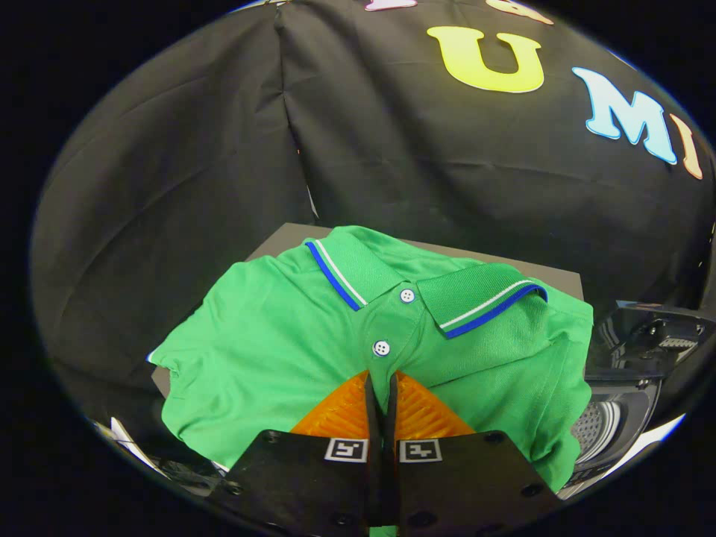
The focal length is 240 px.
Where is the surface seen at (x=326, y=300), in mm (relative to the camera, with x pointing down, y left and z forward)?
(28, 25, 186)

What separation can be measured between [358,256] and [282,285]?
75 mm

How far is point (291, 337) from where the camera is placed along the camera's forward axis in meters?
0.174

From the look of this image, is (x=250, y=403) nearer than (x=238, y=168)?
Yes

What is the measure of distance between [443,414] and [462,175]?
696 mm

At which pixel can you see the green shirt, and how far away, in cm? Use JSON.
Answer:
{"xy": [278, 350], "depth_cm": 16.8}

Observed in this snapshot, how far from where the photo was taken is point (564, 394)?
0.086 meters

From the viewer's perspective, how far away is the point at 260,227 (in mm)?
687

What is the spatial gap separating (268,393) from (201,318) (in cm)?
13.4

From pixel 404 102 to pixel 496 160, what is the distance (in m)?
0.313

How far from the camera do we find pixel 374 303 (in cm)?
16.7

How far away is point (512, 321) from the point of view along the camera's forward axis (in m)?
0.128

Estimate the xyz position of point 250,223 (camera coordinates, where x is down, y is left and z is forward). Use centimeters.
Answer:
(-15.4, 32.2, 66.5)

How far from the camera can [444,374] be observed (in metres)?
0.127

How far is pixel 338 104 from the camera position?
0.530m

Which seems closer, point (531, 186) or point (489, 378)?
point (489, 378)

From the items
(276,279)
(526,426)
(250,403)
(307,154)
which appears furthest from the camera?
(307,154)

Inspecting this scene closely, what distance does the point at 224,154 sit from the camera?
0.528 metres
